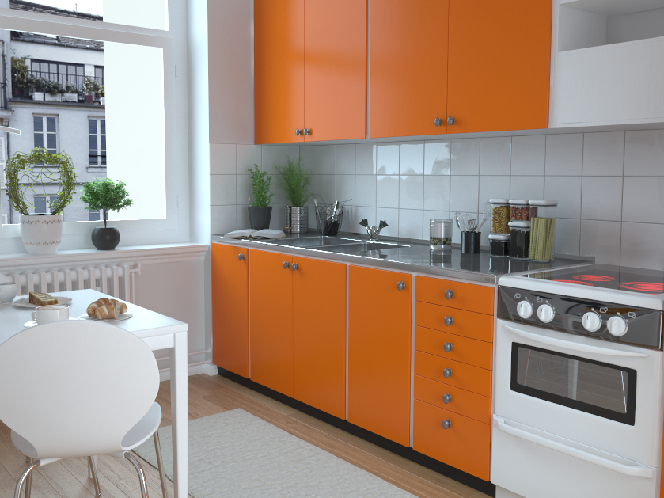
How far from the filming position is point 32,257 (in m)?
3.61

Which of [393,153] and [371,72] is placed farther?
[393,153]

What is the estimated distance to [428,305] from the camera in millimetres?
2862

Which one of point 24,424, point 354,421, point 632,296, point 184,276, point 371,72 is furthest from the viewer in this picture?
point 184,276

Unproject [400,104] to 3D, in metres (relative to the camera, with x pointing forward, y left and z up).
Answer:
(3.35, -0.33, 0.69)

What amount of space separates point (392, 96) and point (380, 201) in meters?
0.79

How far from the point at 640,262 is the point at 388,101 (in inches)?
53.8

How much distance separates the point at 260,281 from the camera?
3.83 m

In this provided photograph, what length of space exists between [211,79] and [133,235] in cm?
104

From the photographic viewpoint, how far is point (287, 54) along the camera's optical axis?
13.2 feet

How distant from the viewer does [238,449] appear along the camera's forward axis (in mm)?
3152

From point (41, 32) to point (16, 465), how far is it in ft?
7.31

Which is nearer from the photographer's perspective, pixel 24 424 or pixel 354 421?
pixel 24 424

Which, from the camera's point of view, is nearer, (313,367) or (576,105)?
(576,105)

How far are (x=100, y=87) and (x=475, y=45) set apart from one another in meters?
2.19

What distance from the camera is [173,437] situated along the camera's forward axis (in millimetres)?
2215

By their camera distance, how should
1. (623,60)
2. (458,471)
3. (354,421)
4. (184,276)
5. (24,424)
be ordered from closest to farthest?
1. (24,424)
2. (623,60)
3. (458,471)
4. (354,421)
5. (184,276)

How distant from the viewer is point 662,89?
93.9 inches

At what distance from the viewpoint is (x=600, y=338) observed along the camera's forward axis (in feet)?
7.42

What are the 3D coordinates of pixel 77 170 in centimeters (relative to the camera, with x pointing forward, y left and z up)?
(395, 144, 44)

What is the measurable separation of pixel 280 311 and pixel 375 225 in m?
0.79

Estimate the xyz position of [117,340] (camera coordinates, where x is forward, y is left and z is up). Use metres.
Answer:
(1.81, 0.55, -0.24)

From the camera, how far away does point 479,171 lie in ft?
11.4
